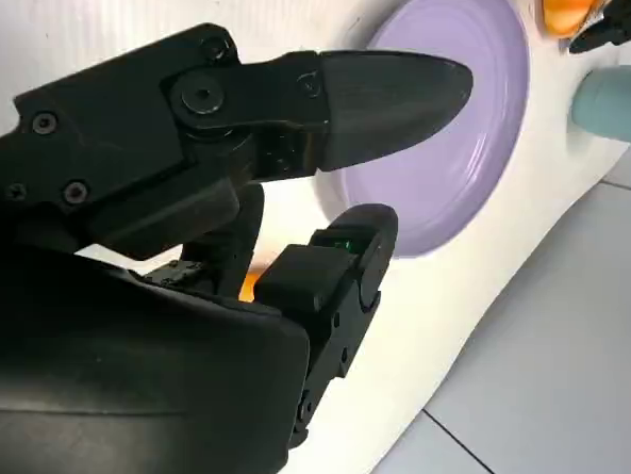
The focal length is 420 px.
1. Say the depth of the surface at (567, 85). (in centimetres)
44.0
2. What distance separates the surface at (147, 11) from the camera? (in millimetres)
184
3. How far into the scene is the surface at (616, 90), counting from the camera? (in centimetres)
42.9
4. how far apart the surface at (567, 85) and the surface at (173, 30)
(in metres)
0.420
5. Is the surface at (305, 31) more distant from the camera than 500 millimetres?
No
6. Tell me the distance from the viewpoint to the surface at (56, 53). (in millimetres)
171
